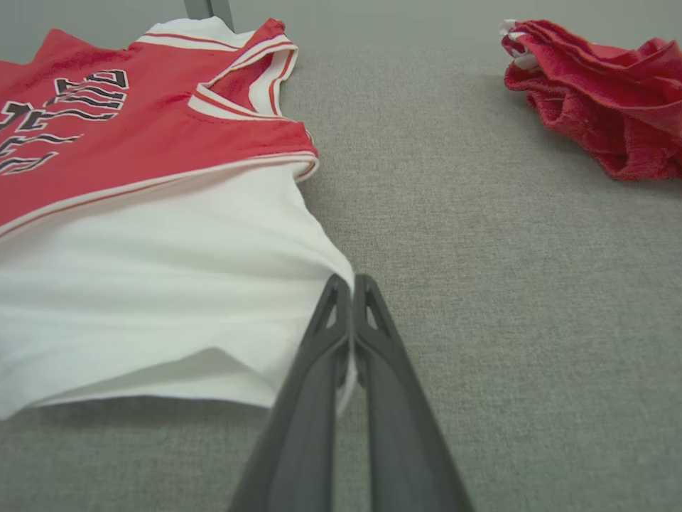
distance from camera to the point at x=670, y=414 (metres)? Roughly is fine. About 0.12 m from the camera.
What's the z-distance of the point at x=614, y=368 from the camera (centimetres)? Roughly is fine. I'd estimate 13 cm.
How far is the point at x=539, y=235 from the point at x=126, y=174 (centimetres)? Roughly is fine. That's roughly 22 cm.
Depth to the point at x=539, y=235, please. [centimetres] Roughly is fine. The camera is 18 cm from the point at x=539, y=235.
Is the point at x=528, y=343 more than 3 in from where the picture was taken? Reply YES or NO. YES
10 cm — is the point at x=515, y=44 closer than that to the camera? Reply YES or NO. NO
